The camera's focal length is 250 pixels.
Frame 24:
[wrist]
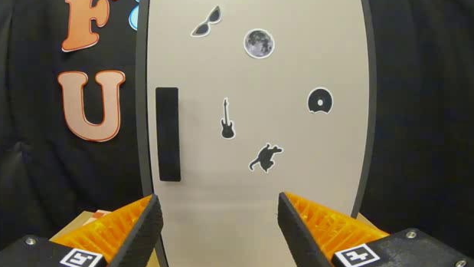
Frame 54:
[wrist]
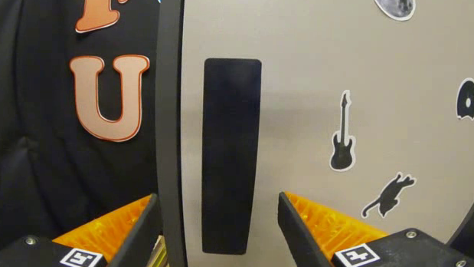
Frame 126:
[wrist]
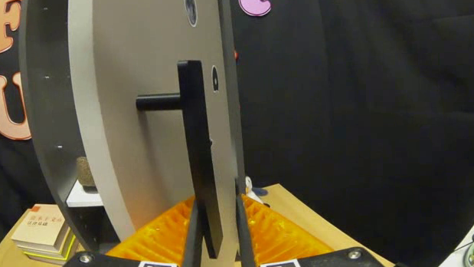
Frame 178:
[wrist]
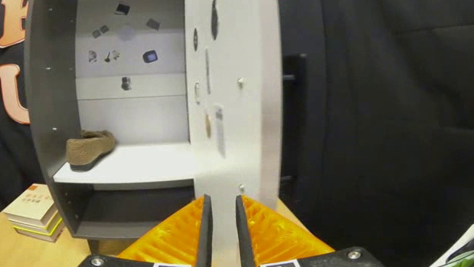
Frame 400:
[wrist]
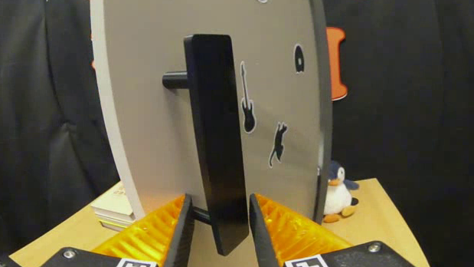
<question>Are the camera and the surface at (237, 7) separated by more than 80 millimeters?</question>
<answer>yes</answer>
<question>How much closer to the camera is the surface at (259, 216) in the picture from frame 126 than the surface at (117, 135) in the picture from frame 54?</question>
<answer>574 millimeters</answer>
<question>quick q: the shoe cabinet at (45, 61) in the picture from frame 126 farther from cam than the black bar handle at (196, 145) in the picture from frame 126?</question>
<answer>yes</answer>
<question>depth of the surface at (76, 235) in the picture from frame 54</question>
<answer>roughly 90 millimeters</answer>
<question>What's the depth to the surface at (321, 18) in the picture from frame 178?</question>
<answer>roughly 975 millimeters</answer>
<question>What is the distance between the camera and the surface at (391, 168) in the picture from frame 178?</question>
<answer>roughly 865 millimeters</answer>
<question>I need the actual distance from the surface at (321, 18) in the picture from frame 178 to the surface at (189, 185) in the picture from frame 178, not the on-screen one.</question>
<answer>roughly 958 millimeters</answer>
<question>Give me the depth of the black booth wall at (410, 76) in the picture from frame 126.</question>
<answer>roughly 750 millimeters</answer>
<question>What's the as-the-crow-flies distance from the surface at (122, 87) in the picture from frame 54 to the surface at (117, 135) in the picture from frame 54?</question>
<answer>roughly 166 millimeters</answer>
